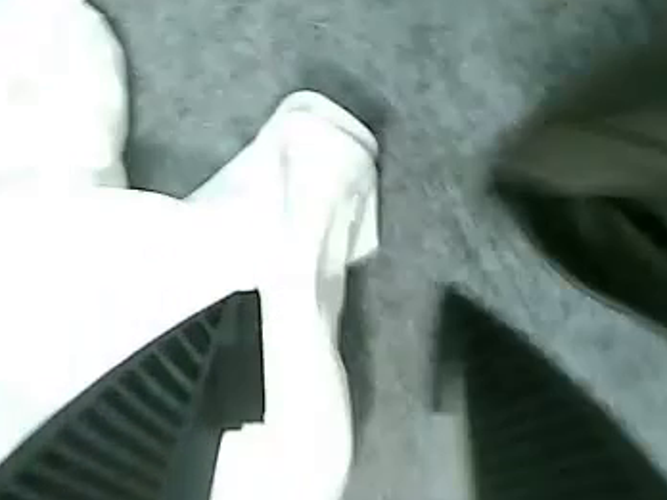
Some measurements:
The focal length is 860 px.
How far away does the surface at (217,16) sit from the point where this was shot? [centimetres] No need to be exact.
30 cm
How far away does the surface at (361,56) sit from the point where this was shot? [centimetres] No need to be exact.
28 cm
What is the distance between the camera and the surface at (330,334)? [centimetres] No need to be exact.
28 cm
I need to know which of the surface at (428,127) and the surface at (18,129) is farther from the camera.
the surface at (18,129)
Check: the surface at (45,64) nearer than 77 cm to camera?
yes
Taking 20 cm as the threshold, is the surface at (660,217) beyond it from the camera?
yes
